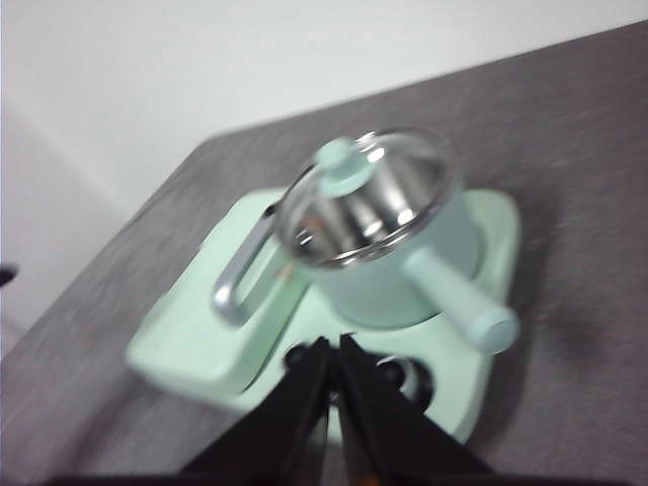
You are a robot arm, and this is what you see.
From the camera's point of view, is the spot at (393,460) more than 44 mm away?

yep

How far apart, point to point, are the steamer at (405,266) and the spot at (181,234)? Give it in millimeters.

approximately 571 mm

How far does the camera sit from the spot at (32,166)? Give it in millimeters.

approximately 1330 mm

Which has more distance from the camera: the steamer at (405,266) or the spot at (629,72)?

the spot at (629,72)

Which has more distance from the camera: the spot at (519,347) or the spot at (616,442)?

the spot at (519,347)

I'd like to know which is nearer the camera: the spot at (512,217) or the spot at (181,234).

the spot at (512,217)

